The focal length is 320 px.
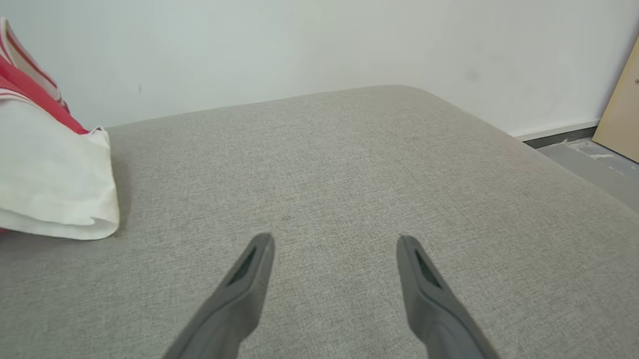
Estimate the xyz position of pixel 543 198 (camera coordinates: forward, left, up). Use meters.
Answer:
(0.239, -0.178, -0.015)

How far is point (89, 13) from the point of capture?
1.638 feet

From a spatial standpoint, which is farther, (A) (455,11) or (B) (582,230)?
(A) (455,11)

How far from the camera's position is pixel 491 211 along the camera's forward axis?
227mm

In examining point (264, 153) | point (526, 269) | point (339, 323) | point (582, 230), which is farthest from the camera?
point (264, 153)

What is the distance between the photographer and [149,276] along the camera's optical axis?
7.54 inches

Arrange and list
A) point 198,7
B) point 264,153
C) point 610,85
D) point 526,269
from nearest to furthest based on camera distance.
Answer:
point 526,269
point 264,153
point 198,7
point 610,85

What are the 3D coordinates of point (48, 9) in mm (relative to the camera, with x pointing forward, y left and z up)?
(483, 402, 252)

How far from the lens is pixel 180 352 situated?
6.4 centimetres

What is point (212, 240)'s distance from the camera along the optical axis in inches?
8.35

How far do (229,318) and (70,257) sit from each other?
7.48 inches

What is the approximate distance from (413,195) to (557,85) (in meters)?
0.892

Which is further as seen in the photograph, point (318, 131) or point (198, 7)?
point (198, 7)

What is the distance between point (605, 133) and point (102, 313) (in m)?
1.349

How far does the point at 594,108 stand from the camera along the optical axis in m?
0.947

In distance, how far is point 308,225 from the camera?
0.220 metres

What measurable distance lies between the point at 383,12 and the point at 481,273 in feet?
1.886

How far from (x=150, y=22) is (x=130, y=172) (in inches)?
14.23

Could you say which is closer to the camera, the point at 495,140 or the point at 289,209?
the point at 289,209

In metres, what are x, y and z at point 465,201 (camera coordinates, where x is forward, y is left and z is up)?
(0.236, -0.112, -0.017)

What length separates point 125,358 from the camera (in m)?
0.156

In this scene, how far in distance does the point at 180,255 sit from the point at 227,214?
4.2 cm

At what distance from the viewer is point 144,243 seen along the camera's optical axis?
21.2 centimetres
